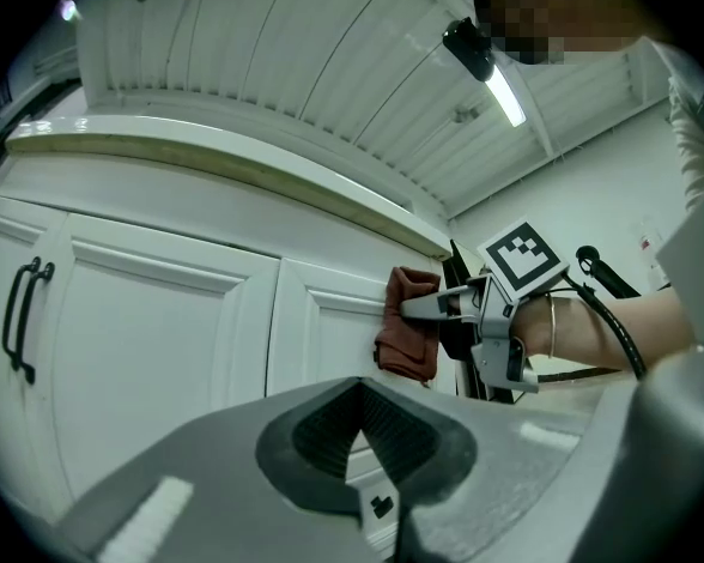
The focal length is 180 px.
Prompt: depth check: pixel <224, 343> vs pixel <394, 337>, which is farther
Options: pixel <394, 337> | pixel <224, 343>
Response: pixel <394, 337>

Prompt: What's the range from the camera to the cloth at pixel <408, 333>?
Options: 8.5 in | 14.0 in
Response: 8.5 in

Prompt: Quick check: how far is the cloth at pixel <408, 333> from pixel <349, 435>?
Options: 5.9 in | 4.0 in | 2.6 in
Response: 5.9 in

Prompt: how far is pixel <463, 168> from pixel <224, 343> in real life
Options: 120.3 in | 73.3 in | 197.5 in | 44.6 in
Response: 120.3 in

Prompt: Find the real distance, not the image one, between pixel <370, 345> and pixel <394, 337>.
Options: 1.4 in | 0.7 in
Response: 1.4 in

